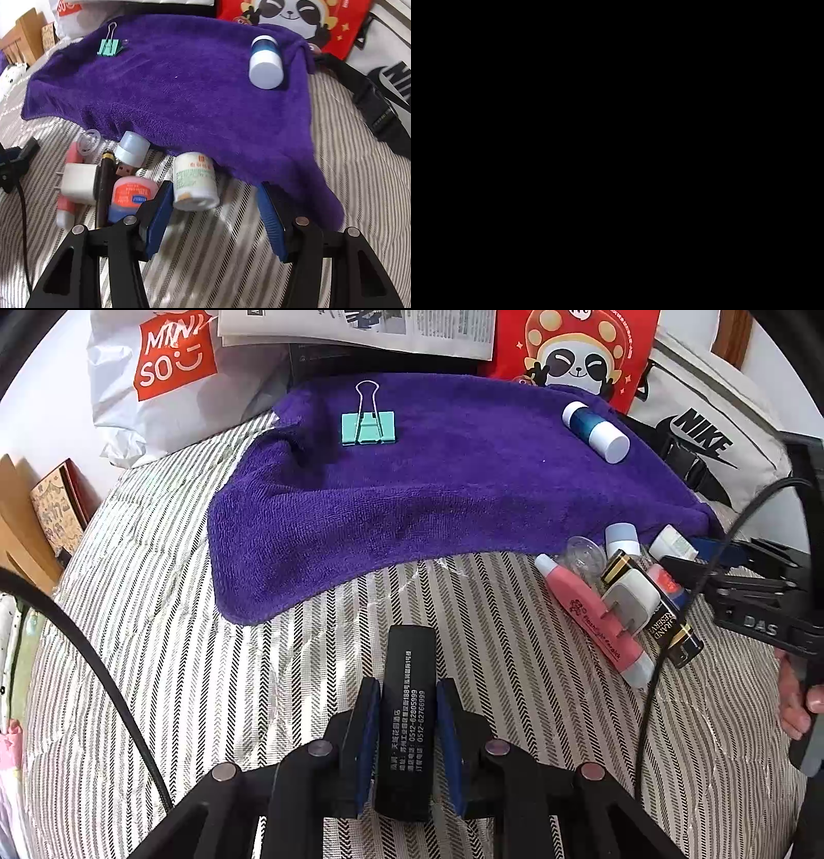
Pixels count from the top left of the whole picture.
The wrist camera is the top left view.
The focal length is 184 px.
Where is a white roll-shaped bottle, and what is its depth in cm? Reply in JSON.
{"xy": [194, 181], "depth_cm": 10.4}
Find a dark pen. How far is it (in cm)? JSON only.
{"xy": [104, 183], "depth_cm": 10.7}
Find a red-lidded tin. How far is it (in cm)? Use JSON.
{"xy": [131, 194], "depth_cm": 10.5}
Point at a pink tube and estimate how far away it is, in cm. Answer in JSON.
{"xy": [65, 203], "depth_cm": 9.8}
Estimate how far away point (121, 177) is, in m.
0.12
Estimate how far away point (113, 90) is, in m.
0.18
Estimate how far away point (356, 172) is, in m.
0.14
